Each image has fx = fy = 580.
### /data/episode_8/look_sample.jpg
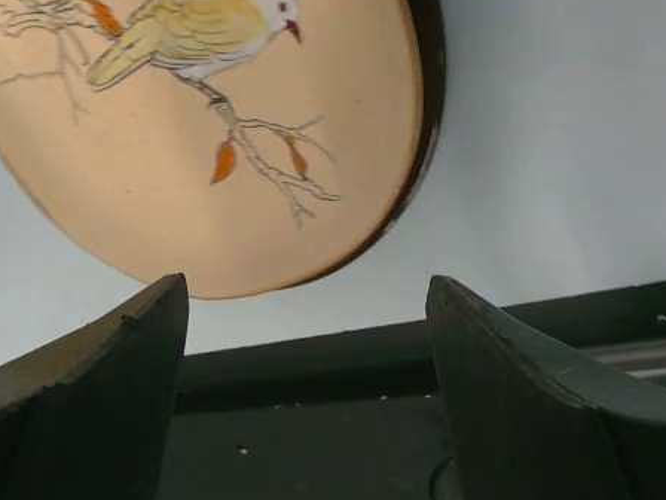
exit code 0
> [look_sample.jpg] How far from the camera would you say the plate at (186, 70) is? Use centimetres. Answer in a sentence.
The plate at (186, 70) lies at roughly 23.0 centimetres from the camera.
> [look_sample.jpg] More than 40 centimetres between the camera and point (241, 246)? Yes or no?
No.
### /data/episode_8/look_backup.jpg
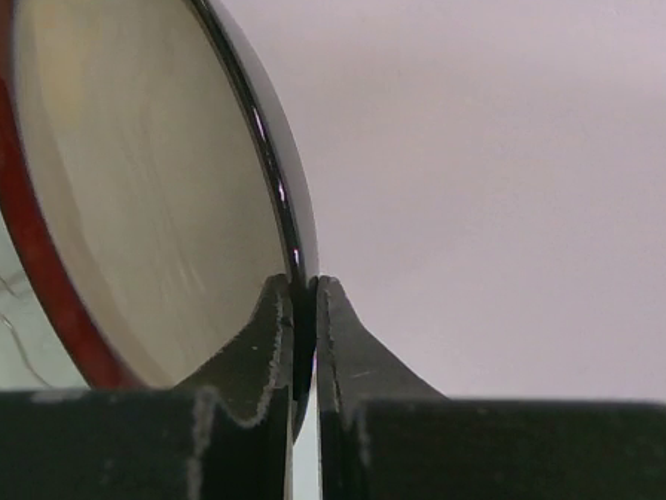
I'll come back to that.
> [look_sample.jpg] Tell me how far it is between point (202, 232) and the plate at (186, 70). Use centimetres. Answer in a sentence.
The 3D distance between point (202, 232) and the plate at (186, 70) comes to 7.3 centimetres.
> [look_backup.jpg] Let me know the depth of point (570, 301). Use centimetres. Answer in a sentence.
From where the picture was taken, point (570, 301) is about 49.5 centimetres away.
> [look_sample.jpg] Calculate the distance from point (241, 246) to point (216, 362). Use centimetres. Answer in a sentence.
The direct distance between point (241, 246) and point (216, 362) works out to 10.7 centimetres.
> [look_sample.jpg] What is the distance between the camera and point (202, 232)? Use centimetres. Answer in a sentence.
The range from the camera to point (202, 232) is 26.4 centimetres.
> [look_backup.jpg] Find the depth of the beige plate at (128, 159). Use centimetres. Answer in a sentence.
Along the camera's viewing axis, the beige plate at (128, 159) is 20.9 centimetres out.
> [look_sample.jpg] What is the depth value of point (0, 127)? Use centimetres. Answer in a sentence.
Looking through the camera, point (0, 127) is about 25.4 centimetres away.
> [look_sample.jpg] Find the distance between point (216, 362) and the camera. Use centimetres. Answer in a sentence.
The distance from the camera to point (216, 362) comes out to 33.7 centimetres.
